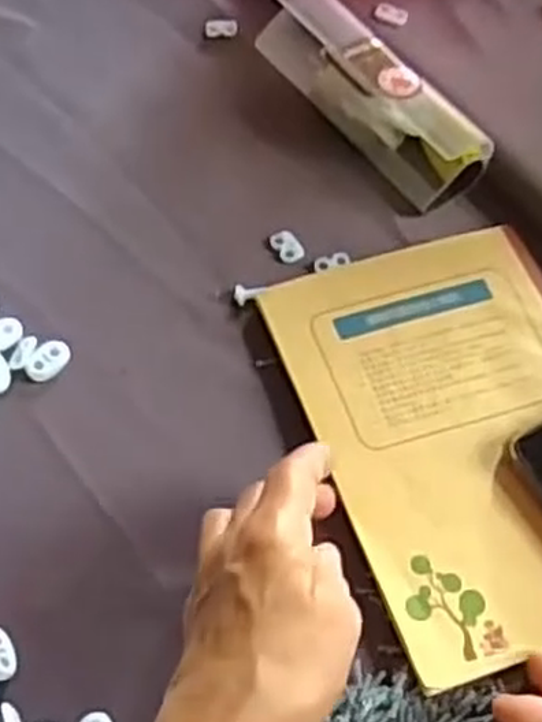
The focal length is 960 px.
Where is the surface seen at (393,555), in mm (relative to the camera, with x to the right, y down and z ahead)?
(53, 84, 412)

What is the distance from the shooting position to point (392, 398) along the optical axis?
451 mm

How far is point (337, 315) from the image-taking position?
1.559ft

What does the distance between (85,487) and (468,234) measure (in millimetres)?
236

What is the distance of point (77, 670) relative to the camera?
0.389 metres

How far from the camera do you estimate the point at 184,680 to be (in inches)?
12.41

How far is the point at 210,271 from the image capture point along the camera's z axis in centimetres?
49.8

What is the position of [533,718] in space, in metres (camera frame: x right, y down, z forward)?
(0.095, 0.130, 0.343)

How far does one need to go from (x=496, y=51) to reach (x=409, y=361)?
216 millimetres

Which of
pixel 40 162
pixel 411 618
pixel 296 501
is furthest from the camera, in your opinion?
pixel 40 162

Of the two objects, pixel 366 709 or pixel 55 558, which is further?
pixel 55 558

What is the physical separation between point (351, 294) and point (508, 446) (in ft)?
0.359

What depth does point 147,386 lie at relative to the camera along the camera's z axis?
46.5cm

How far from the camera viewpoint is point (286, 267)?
502 millimetres

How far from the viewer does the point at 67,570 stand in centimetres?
41.3

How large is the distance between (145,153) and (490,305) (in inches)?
8.10

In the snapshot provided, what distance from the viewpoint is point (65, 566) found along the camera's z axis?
41.4 cm

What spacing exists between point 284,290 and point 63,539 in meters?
0.164

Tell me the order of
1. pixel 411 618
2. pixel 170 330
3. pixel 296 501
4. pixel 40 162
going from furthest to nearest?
pixel 40 162 > pixel 170 330 > pixel 411 618 > pixel 296 501

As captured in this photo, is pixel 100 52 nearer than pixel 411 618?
No

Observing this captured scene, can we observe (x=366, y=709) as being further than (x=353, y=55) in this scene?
No

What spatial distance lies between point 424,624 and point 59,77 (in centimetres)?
37.1

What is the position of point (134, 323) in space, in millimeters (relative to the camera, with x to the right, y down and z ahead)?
(-68, -18, 482)
